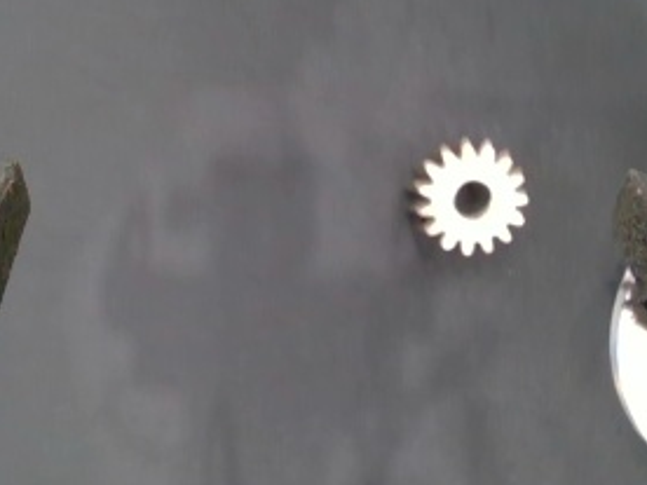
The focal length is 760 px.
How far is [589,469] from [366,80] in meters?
0.19

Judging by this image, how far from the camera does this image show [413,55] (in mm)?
311

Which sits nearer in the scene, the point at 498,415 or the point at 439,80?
the point at 439,80

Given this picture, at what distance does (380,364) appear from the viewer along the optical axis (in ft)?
1.07

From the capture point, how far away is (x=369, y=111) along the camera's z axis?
312 mm

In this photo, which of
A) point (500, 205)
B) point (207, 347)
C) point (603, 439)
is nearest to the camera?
point (500, 205)

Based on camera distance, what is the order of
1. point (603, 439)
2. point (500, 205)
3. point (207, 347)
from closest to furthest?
point (500, 205), point (207, 347), point (603, 439)

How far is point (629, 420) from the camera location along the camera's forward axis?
1.118 feet

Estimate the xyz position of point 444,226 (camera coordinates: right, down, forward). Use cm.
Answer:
(4.5, -0.7, 29.3)

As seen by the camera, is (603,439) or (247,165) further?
(603,439)

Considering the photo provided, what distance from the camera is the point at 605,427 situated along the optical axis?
1.116 ft

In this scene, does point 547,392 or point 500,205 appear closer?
point 500,205

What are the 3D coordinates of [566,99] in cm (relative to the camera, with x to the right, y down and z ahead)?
(9.9, -5.9, 32.1)

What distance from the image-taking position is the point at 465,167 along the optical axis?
0.957 feet

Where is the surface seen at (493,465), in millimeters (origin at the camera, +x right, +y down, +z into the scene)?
(72, 95, 336)

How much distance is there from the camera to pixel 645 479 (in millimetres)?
345

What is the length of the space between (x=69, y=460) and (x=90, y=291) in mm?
72

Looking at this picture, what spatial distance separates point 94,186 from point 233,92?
0.222 ft

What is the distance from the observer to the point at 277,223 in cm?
31.3

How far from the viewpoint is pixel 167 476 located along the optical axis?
1.050 feet

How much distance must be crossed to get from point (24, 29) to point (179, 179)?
0.281 feet

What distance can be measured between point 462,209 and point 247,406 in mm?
120
